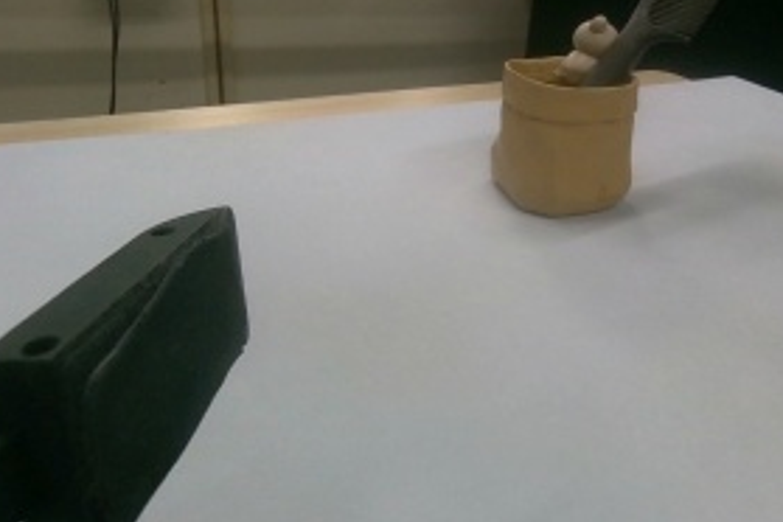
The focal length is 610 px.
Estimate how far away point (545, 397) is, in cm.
22.5
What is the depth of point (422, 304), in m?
0.267
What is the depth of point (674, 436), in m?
0.215
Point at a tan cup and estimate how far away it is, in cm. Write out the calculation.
Pixel: (565, 138)
Edge pixels: (502, 132), (630, 141)
Size in pixels = √((630 - 502)² + (141 - 132)²) = 128 px
Physical size ≈ 7.3 cm
Distance from the camera = focal length × physical size / size in pixels = 610 × 7.3 / 128 = 34.8 cm
